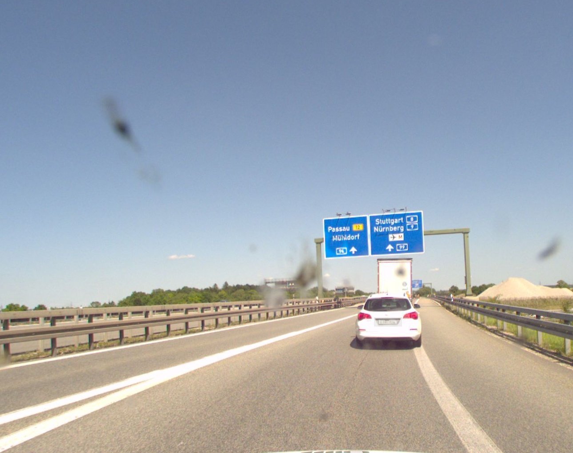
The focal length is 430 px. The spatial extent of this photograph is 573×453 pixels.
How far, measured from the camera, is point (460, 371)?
24.8 feet

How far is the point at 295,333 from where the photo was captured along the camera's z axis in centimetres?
1602

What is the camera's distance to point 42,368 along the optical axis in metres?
9.21

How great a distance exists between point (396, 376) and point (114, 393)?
15.0ft

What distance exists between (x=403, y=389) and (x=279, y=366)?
3054 mm

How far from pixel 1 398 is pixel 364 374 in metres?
5.59

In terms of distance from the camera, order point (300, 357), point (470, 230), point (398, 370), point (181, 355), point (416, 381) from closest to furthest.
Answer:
point (416, 381) < point (398, 370) < point (300, 357) < point (181, 355) < point (470, 230)

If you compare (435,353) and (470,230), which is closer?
(435,353)

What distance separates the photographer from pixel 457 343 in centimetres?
1170

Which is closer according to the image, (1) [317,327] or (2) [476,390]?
(2) [476,390]

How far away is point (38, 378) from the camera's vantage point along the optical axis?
802cm

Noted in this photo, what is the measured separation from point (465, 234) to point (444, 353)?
33.1m

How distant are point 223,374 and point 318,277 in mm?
36470

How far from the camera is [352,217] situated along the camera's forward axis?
43.5 metres

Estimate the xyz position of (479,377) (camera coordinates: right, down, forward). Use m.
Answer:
(3.43, 2.59, 7.06)

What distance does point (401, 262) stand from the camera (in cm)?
3130

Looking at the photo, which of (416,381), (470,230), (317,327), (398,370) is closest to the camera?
(416,381)

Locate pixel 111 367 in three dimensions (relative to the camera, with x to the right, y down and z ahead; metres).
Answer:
(-3.58, 2.89, 9.07)

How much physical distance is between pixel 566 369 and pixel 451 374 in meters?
2.40

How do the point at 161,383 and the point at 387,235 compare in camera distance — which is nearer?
the point at 161,383

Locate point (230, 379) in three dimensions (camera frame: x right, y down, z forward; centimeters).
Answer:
(-93, 260, 730)

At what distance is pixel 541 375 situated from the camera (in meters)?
7.05

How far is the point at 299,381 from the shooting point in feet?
23.4
